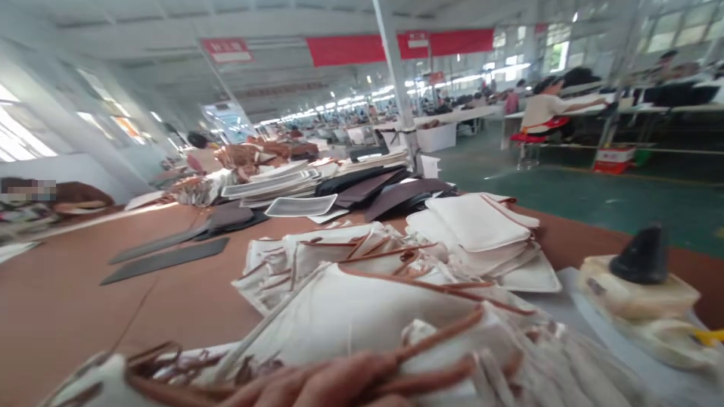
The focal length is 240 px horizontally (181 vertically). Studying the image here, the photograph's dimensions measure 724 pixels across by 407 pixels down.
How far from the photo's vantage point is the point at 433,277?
0.971ft

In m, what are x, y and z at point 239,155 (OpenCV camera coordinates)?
(-0.792, -0.417, 1.747)

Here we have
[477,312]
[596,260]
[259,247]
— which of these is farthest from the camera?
[259,247]

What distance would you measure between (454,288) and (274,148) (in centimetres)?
189.0

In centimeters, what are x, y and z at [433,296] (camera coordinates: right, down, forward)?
(7.1, 12.3, 21.9)

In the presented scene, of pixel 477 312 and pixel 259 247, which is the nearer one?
pixel 477 312

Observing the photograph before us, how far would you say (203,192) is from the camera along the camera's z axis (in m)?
1.815

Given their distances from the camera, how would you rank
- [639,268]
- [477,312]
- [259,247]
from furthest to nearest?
[259,247] > [639,268] > [477,312]

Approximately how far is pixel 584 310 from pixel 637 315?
0.090 metres

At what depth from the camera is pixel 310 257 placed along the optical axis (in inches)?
23.13

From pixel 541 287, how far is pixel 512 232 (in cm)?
16.4

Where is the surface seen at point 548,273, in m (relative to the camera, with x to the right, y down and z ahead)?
(0.410, 0.205, 0.457)

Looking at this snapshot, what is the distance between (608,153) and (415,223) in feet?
10.598

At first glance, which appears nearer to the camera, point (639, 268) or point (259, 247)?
point (639, 268)

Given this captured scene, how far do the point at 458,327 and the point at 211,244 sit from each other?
4.056 ft

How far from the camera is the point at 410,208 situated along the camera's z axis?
978 mm

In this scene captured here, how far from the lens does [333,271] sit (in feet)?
0.989

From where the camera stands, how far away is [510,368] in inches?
4.62

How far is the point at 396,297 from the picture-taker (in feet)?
0.760

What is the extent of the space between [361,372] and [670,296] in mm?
502

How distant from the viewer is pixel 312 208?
4.025ft

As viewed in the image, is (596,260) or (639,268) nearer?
(639,268)

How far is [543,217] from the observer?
2.441 ft
